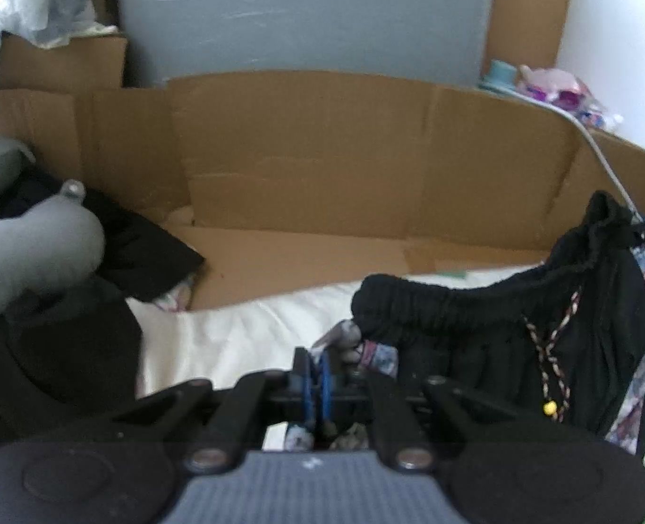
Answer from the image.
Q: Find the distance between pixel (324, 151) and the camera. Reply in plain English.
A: I'd estimate 395 mm.
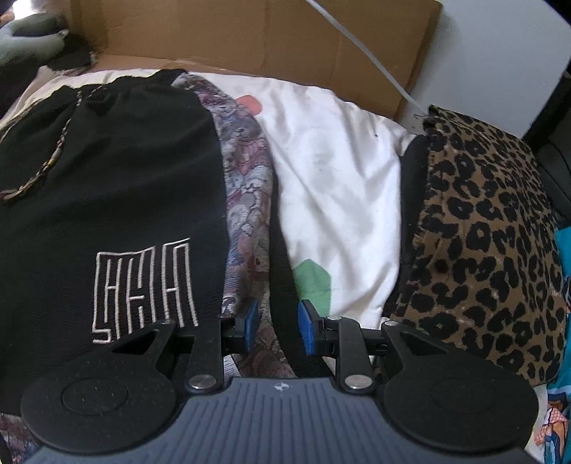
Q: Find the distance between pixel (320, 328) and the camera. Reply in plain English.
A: I'd estimate 102 mm.
